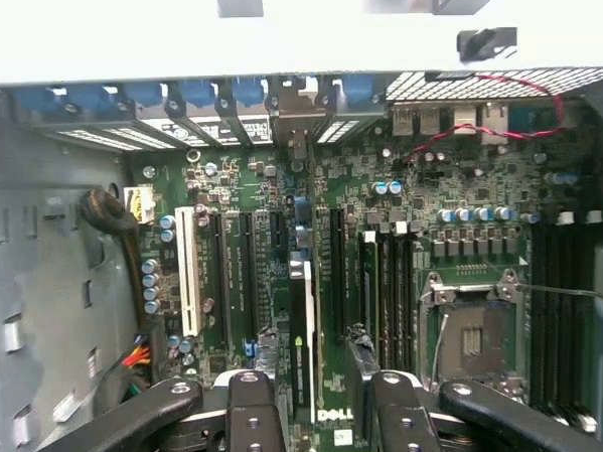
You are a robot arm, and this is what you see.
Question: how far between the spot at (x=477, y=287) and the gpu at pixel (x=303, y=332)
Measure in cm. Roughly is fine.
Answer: About 14 cm apart.

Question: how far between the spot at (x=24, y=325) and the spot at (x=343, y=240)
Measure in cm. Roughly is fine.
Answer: About 18 cm apart.

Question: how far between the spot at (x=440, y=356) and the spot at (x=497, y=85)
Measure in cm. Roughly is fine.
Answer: About 18 cm apart.

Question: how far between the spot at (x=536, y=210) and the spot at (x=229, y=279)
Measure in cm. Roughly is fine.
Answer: About 22 cm apart.

